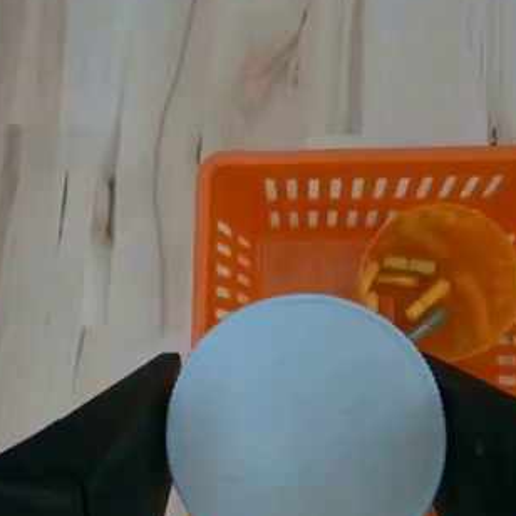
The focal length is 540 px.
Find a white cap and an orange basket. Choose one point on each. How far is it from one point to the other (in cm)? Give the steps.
White cap: at (305, 423), depth ≈ 8.4 cm
Orange basket: at (295, 208), depth ≈ 18.6 cm
Difference across the image ≈ 4.8 cm
Depth difference = 18.6 − 8.4 = 10.2 cm
Total distance = √(difference across the image² + depth difference²) = √(4.8² + 10.2²) = 11.3 cm
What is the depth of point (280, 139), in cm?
22.1
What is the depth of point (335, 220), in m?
0.193
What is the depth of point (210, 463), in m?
0.084
